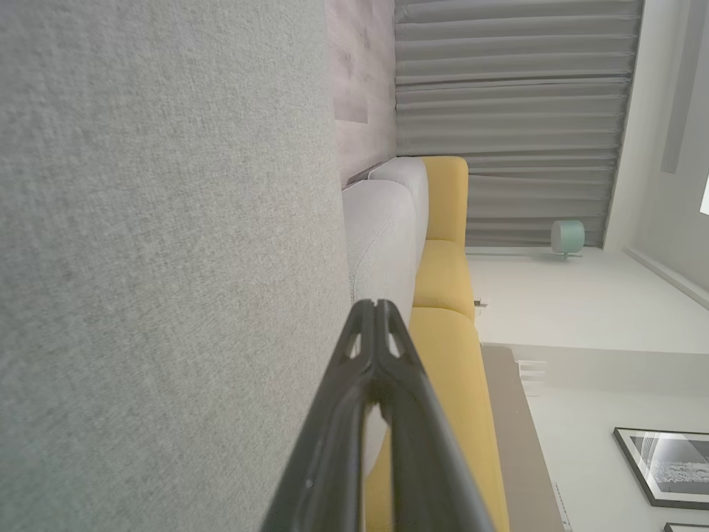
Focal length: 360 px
Query: Say which is more distant from the camera: the spot at <361, 100> or the spot at <149, 287>.
A: the spot at <149, 287>
B: the spot at <361, 100>
Result: B
Query: Please report the distance between the lens and the spot at <96, 210>.
A: 0.06 metres
B: 0.12 metres
Result: B
Query: Could you figure out which of the spot at <79, 482> and the spot at <145, 423> is farther away?
A: the spot at <79, 482>
B: the spot at <145, 423>
Result: B
Query: please estimate depth for the spot at <78, 174>
A: 0.47 metres
B: 0.06 metres
C: 0.23 metres
D: 0.12 metres
Result: D
Query: What's the camera's distance to the spot at <547, 340>?
A: 2.84 metres
B: 1.38 metres
C: 1.98 metres
Result: C
